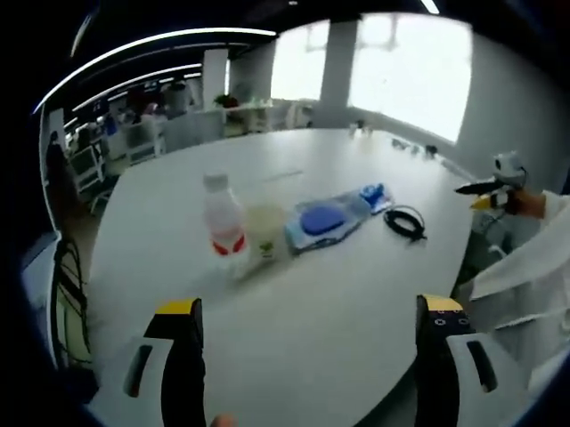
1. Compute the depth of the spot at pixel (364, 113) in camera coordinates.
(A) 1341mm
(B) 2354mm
B
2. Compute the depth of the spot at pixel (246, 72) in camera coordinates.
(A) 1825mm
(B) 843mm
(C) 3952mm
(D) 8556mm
C
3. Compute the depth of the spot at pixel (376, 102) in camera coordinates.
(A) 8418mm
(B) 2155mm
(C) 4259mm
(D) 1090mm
B
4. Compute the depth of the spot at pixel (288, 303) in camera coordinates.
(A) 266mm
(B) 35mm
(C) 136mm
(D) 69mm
A
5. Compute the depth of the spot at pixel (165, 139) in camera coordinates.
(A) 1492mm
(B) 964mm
B
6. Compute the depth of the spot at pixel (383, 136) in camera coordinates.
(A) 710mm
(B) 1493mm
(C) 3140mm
B
